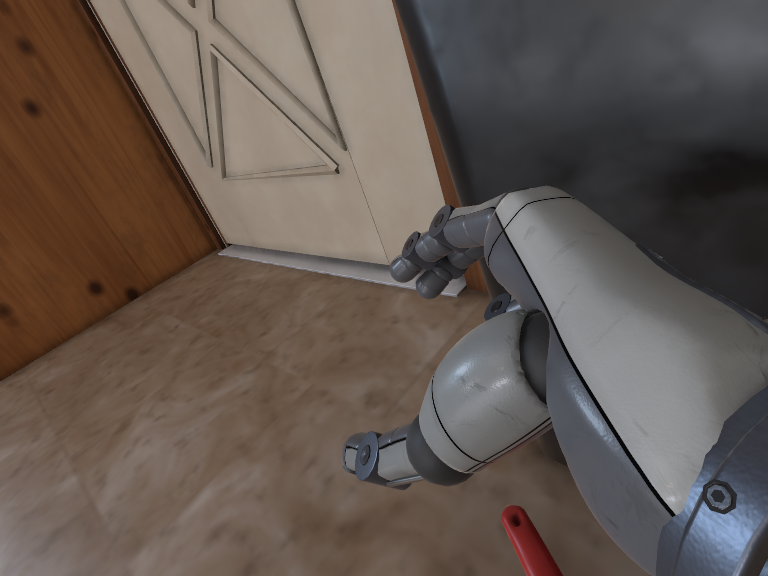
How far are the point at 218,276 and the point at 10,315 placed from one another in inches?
19.41

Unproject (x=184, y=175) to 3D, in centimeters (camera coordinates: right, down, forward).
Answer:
(-59.6, -33.6, 126.8)

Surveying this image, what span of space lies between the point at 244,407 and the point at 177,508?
163 millimetres

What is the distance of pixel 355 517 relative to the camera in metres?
0.450

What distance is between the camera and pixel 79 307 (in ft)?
3.783

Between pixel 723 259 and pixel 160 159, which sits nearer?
pixel 723 259

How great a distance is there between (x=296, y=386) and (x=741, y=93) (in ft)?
2.022

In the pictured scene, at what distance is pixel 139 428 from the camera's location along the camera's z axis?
2.315ft

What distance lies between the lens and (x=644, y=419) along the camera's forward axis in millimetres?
67

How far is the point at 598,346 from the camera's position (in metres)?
0.078

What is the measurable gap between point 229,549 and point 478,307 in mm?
468

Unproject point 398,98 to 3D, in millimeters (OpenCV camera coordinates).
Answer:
(21, -279, 624)

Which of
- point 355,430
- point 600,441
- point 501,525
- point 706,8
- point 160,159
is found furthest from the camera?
point 160,159

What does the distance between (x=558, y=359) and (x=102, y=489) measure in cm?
73.9

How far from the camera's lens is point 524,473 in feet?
1.415

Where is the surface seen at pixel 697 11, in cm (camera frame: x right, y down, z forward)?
(12.1, -10.7, 16.3)

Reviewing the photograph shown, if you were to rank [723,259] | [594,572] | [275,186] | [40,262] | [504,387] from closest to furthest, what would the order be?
[504,387]
[723,259]
[594,572]
[275,186]
[40,262]

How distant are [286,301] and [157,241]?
605mm

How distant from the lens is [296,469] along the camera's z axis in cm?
52.9

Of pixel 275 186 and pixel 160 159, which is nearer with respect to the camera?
pixel 275 186

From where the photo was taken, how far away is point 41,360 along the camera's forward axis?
108.6cm

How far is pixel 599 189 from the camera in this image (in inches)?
9.04

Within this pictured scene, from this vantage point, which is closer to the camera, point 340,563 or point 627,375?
point 627,375
